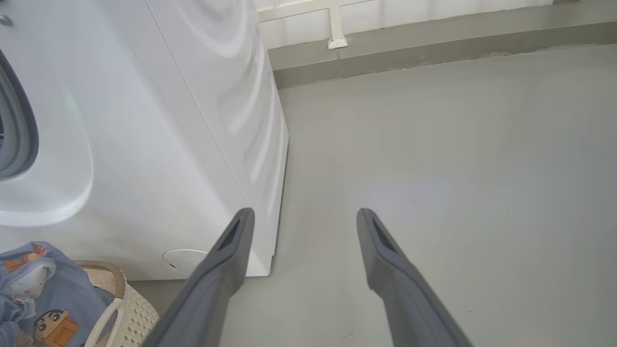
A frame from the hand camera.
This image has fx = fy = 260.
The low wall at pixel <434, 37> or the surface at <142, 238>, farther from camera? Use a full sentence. Seen from the camera, of the low wall at pixel <434, 37> and the surface at <142, 238> the further one is the low wall at pixel <434, 37>.
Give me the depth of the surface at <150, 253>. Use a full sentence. The scene depth at the surface at <150, 253> is 14.6 inches.
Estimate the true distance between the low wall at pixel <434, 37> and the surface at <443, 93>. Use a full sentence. The actual distance between the low wall at pixel <434, 37> and the surface at <443, 93> is close to 9.3 inches.
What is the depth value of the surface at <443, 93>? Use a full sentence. The range from the camera to the surface at <443, 93> is 27.2 inches.
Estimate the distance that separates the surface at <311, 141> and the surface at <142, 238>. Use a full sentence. In the real scene, the surface at <311, 141> and the surface at <142, 238> are separated by 17.1 inches, point to point.
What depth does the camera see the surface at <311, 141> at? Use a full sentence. The distance between the lens and the surface at <311, 141> is 26.0 inches.
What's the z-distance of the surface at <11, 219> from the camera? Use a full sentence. Seen from the camera, the surface at <11, 219> lies at a depth of 12.9 inches.
